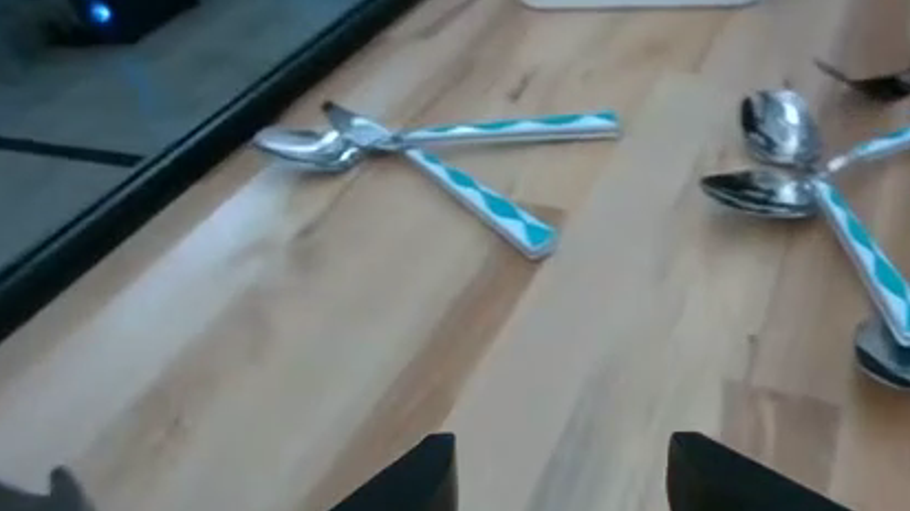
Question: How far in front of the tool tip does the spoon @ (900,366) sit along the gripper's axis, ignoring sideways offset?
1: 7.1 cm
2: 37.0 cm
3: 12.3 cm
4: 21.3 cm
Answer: 3

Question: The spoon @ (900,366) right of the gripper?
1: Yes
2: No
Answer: 1

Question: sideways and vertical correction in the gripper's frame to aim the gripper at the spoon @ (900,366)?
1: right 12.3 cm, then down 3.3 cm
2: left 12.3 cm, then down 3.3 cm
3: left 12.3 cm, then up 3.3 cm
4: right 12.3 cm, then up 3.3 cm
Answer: 1

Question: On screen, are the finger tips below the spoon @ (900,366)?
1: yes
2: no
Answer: 1

